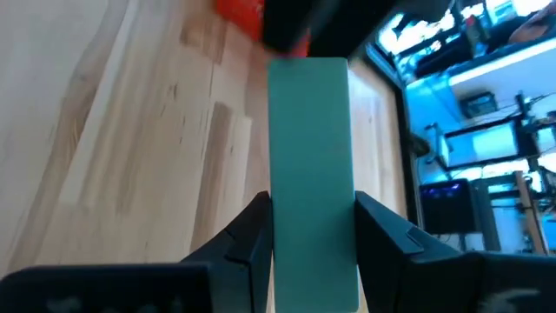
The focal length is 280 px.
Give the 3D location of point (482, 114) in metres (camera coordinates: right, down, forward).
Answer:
(2.684, -0.585, 3.778)

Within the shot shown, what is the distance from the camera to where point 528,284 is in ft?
0.119

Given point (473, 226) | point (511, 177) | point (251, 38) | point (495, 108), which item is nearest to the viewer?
point (251, 38)

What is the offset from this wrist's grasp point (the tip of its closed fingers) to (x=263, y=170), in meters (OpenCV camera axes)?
(-0.031, -0.005, 0.176)

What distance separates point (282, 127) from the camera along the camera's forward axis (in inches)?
3.93

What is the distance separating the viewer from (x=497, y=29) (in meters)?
2.726

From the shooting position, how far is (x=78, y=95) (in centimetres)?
18.2

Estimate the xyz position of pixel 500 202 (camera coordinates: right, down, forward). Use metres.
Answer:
(2.150, 0.441, 2.769)

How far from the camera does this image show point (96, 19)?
201 mm

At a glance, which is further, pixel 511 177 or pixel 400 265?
pixel 511 177

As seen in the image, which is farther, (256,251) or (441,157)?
(441,157)

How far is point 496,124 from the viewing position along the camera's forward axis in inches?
133.98

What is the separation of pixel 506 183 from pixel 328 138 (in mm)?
3526

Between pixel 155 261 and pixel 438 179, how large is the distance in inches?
146.75

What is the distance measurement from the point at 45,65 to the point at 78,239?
0.358ft

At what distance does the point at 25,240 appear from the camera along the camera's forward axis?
0.489ft

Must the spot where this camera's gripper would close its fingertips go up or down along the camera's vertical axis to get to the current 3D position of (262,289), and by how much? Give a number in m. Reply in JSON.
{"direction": "down", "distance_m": 0.020}

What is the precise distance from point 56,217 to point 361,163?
1.221ft

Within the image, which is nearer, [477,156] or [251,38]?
[251,38]

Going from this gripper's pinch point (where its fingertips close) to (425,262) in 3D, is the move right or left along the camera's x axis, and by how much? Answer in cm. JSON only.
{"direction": "right", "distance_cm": 1.8}

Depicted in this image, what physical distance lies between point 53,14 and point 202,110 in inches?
4.57

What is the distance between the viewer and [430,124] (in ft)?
11.464

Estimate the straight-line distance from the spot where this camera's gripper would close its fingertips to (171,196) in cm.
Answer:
14.0

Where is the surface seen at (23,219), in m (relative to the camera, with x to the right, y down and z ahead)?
(-0.141, 0.033, 0.150)

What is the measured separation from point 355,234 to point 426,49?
377.3 centimetres

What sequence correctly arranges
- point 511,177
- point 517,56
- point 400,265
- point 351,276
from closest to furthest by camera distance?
point 400,265 → point 351,276 → point 511,177 → point 517,56

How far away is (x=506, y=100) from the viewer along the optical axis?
3.540m
